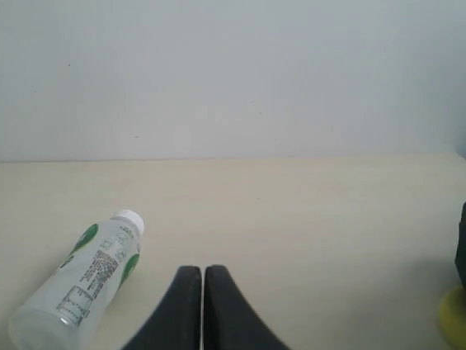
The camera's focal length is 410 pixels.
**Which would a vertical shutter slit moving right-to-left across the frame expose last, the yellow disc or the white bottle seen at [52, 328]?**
The white bottle.

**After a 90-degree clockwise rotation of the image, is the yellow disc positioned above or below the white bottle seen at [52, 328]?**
Below.

